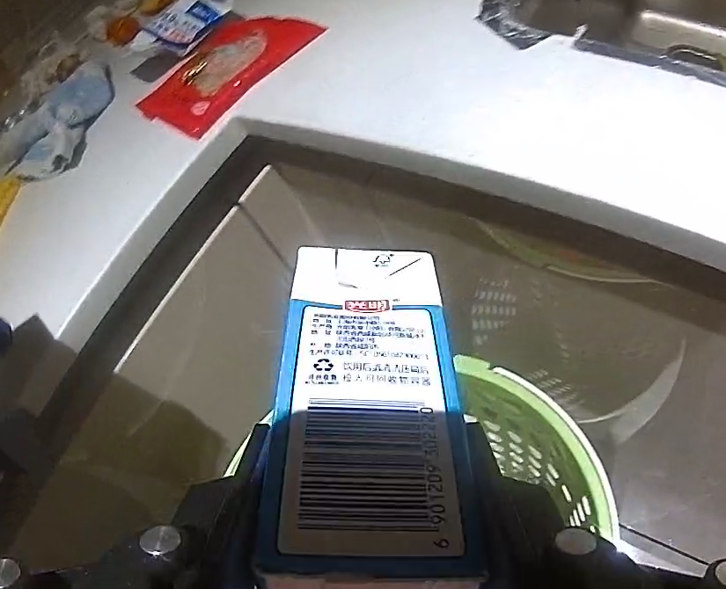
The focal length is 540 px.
Looking at this photo, what's the depth of the spot at (597, 364)? Round it. Answer: About 13 in.
Along the viewing direction, how far away is the spot at (256, 306)? Round it. Answer: About 16 in.
What depth would a depth sensor at the camera report for the spot at (319, 211)? Round it. Answer: About 15 in.
Who is nearer to the camera, the spot at (444, 81) or the spot at (84, 199)? Answer: The spot at (444, 81).
